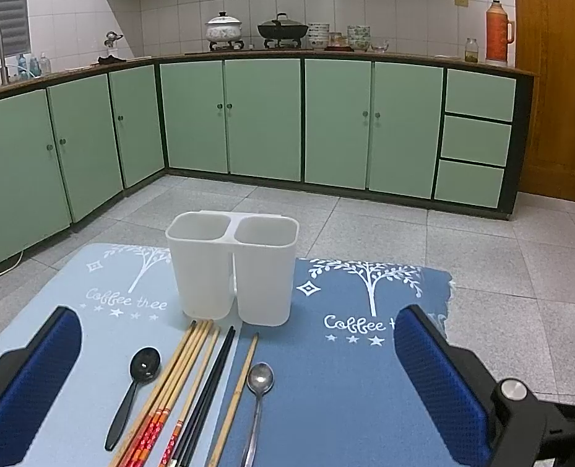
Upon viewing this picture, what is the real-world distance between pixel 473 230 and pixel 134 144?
1912mm

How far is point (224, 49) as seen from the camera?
2.113 metres

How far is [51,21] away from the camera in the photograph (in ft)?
5.692

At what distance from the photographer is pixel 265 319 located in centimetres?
46.4

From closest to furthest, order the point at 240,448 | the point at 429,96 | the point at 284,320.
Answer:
the point at 240,448
the point at 284,320
the point at 429,96

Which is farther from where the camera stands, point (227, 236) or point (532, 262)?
point (532, 262)

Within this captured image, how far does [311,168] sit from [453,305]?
1.118 m

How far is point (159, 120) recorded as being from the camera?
7.291ft

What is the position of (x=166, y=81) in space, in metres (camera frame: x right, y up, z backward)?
(-0.728, 0.928, -2.105)

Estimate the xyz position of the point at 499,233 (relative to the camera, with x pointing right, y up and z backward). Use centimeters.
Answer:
(107.8, -2.0, -170.9)

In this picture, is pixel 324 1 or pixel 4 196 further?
pixel 324 1

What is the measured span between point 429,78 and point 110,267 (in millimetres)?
1652

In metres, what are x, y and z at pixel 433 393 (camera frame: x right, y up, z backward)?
(0.041, -0.044, -0.093)

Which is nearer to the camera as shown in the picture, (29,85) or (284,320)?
(284,320)

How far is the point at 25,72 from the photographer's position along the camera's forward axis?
165.1cm

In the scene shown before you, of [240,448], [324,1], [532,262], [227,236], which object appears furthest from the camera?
[324,1]

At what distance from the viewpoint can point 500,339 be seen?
3.605 feet

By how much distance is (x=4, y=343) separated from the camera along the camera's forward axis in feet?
1.273

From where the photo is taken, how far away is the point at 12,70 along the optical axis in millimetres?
1586

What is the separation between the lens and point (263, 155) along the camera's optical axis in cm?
213.5

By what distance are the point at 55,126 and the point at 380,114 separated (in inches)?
61.77

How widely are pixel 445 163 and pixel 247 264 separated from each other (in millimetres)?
1667

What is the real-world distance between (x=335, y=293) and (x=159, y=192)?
1852 millimetres
